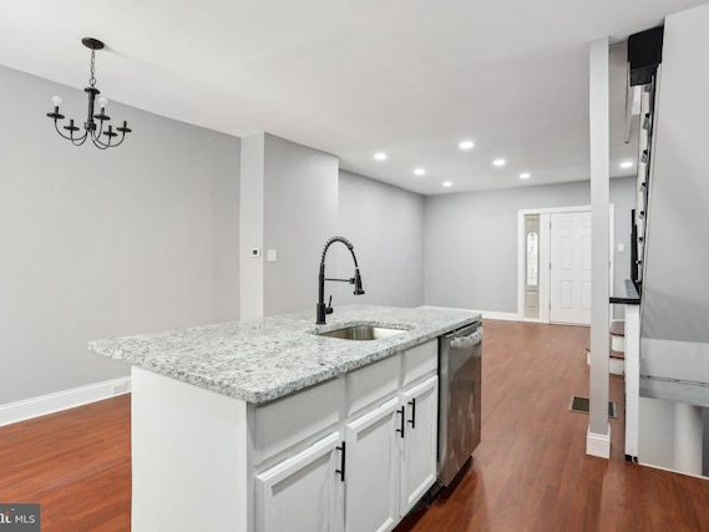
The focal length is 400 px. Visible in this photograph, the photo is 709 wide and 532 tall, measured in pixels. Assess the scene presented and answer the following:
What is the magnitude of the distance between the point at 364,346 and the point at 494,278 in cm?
670

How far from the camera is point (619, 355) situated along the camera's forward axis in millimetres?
4260

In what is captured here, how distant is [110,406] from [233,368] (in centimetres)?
274

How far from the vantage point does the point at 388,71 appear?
293 centimetres

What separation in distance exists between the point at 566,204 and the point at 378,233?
3309 mm

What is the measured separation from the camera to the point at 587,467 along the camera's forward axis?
7.82ft

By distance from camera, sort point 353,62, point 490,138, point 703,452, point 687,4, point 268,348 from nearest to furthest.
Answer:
1. point 268,348
2. point 687,4
3. point 353,62
4. point 703,452
5. point 490,138

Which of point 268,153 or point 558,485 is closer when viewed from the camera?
point 558,485

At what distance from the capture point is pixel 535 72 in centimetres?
296

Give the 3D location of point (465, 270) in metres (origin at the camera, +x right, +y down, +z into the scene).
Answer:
(2.21, 0.10, 8.05)

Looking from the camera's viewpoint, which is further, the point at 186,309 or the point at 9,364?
the point at 186,309

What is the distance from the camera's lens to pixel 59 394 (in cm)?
317

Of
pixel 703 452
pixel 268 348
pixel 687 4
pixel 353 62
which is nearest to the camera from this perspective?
pixel 268 348

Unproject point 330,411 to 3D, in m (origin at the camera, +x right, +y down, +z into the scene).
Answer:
(-0.08, 0.49, 1.34)

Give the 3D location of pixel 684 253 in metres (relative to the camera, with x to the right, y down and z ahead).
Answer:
(2.21, -0.08, 2.70)

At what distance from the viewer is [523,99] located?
3431 mm

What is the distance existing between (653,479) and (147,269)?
160 inches

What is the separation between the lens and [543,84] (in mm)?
3142

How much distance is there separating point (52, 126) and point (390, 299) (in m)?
5.48

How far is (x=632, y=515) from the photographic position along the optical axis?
1940mm

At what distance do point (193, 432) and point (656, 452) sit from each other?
3.74 m

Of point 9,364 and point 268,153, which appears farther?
point 268,153

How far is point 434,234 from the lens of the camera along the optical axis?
838 centimetres
